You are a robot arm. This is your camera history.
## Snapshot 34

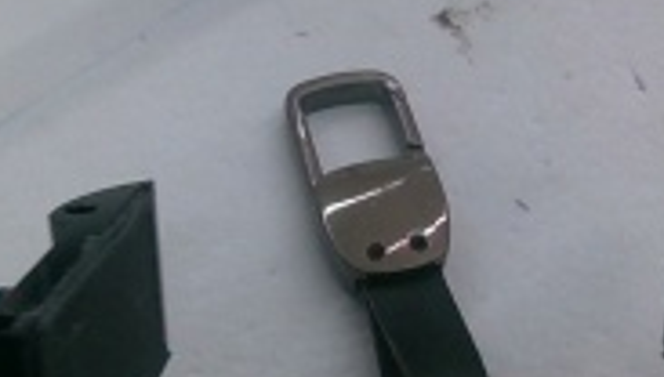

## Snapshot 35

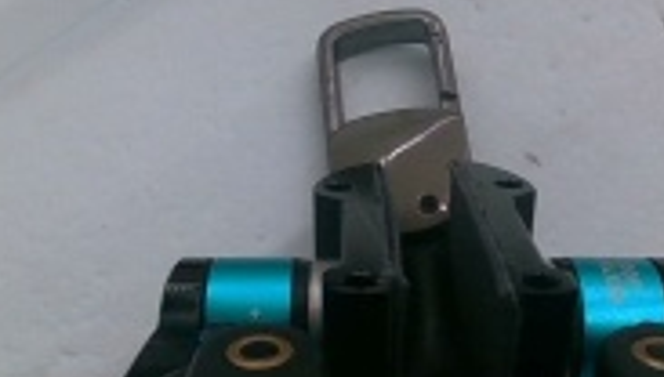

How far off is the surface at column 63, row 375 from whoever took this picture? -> about 109 mm
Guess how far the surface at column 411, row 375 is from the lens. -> about 89 mm
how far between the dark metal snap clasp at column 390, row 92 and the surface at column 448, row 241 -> about 42 mm
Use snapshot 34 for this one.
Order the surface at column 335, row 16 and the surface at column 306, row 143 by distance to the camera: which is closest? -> the surface at column 306, row 143
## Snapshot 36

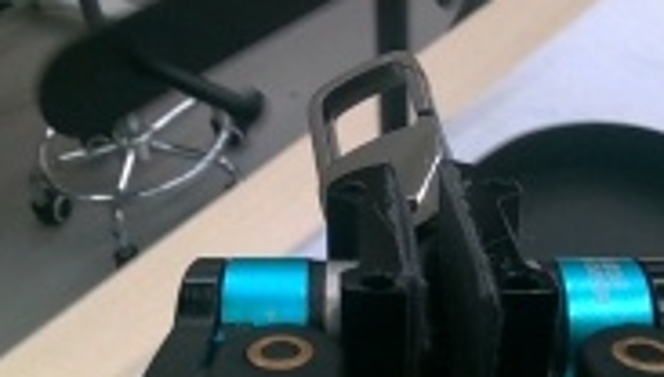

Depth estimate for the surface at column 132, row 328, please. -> about 374 mm
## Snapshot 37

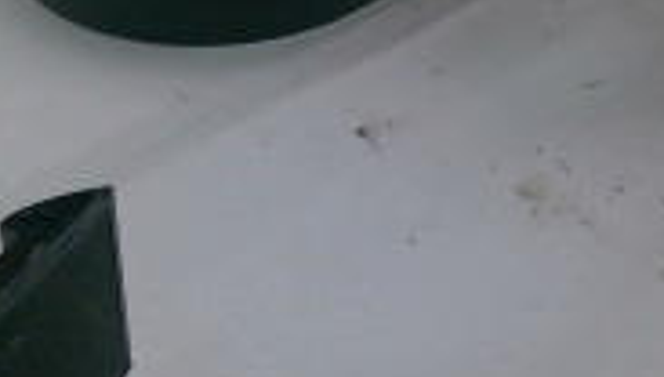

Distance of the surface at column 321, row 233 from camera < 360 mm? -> yes
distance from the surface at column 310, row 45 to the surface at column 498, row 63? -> about 64 mm
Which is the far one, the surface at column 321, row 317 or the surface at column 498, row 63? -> the surface at column 498, row 63
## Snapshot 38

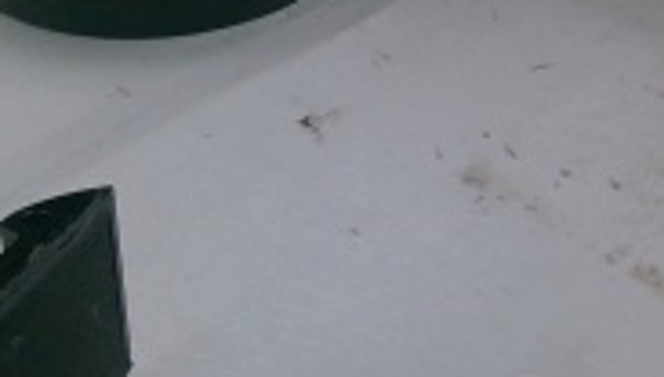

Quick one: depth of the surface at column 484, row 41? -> about 266 mm
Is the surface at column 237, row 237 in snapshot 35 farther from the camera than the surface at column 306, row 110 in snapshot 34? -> no
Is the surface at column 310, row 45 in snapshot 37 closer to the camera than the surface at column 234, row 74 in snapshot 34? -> no
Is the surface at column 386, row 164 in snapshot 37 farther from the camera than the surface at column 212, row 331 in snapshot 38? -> yes
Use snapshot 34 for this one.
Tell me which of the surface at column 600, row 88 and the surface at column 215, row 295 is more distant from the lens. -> the surface at column 600, row 88
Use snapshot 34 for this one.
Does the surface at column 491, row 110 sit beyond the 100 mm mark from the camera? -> yes
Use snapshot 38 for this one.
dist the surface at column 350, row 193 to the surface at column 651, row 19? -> about 140 mm
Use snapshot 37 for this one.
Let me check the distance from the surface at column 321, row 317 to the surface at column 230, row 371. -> about 25 mm
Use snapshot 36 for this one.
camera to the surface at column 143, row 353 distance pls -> about 359 mm
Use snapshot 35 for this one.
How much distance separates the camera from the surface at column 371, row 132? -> about 107 mm
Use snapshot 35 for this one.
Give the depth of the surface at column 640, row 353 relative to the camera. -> about 72 mm
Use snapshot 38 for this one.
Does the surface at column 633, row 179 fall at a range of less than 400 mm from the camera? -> yes
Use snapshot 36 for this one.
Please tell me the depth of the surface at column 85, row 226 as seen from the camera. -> about 1359 mm
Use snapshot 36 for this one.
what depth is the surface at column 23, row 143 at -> about 1547 mm
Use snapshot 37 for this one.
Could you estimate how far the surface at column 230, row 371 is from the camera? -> about 175 mm
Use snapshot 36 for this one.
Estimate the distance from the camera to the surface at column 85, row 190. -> about 1421 mm
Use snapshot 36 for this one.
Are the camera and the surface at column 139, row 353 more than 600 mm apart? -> no
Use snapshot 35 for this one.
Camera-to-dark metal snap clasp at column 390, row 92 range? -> about 133 mm
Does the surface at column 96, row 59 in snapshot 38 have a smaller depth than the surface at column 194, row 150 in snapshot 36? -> yes
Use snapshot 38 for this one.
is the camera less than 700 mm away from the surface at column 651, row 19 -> yes
